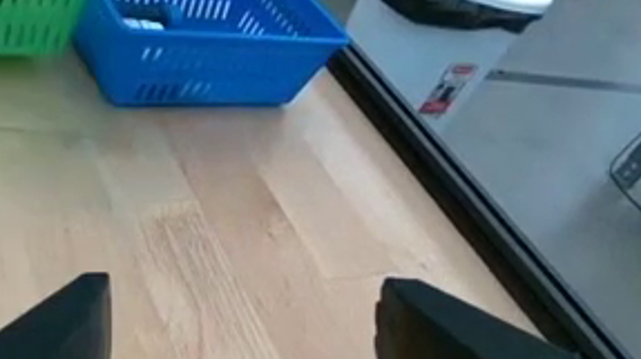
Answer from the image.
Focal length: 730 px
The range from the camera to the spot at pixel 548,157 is 2.63 meters.
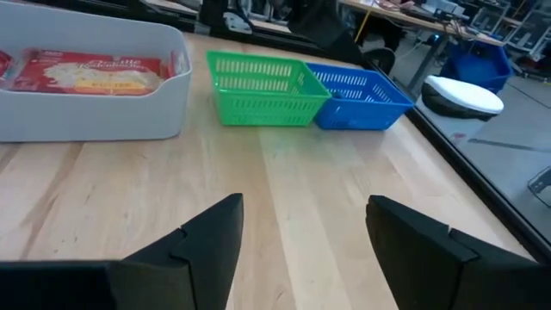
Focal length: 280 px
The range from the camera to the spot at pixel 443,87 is 1.49 meters.
